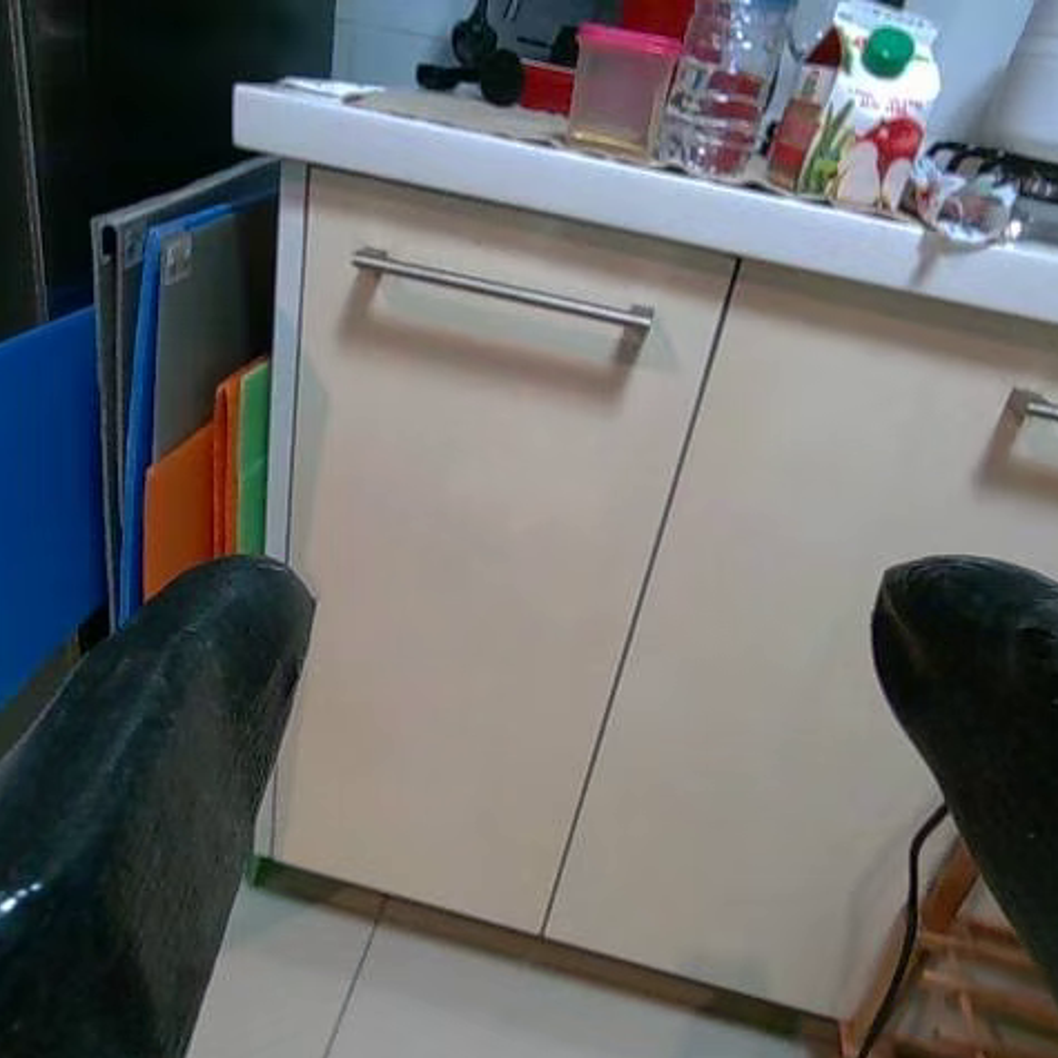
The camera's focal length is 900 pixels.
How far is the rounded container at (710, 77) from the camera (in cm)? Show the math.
Real size ≈ 5.8 cm
Endpoints: (678, 68), (768, 94)
Size in pixels = √((768 − 678)² + (94 − 68)²) = 94 px
Depth = focal length × real size / size in pixels = 900 × 5.8 / 94 = 55.5 cm
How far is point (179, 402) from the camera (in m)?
0.600
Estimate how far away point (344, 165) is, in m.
0.555
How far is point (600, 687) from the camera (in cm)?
70.1
